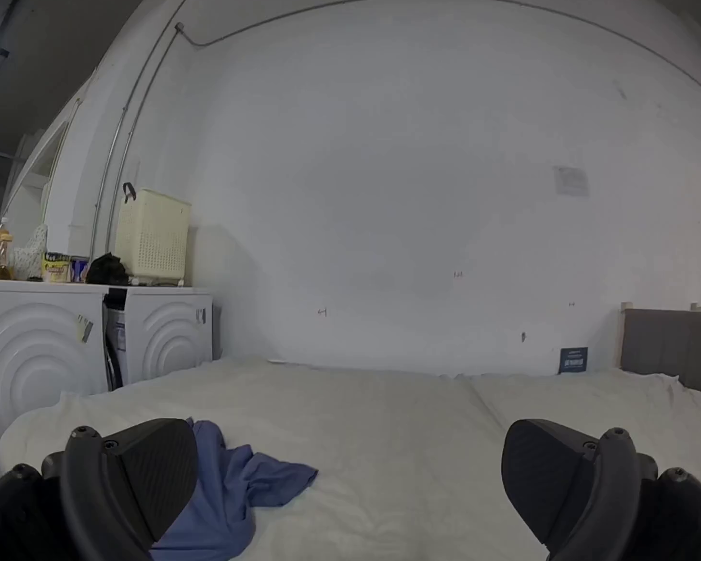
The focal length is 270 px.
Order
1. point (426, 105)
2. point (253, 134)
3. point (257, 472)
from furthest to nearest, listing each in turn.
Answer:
point (253, 134), point (426, 105), point (257, 472)

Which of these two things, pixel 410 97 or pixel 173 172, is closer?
pixel 410 97

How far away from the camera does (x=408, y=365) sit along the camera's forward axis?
1232 mm

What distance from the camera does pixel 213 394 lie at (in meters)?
0.745

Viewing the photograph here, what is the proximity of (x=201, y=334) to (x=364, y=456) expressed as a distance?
43.41 inches

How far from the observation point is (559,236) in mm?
1096

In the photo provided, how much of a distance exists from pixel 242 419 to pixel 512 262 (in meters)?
1.255

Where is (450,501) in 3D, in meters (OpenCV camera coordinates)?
(0.171, 0.372, 0.345)

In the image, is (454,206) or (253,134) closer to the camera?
(454,206)

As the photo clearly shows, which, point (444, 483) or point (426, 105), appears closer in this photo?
point (444, 483)

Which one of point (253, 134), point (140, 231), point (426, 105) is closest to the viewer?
point (140, 231)

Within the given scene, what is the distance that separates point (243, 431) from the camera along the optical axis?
55.7 centimetres

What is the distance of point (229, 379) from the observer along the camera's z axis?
0.911 metres

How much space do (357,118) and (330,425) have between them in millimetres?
1479

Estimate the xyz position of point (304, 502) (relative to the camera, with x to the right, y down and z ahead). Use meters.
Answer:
(-0.074, 0.360, 0.345)

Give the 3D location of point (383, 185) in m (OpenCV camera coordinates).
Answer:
(0.168, -0.475, 1.316)

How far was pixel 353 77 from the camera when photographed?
1.398 m

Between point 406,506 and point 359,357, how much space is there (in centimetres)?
94.8

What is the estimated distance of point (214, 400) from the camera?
2.291 feet

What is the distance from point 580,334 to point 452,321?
702mm

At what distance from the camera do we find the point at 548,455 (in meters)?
0.054

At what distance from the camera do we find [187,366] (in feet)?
3.724

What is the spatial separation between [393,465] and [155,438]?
54.1 centimetres
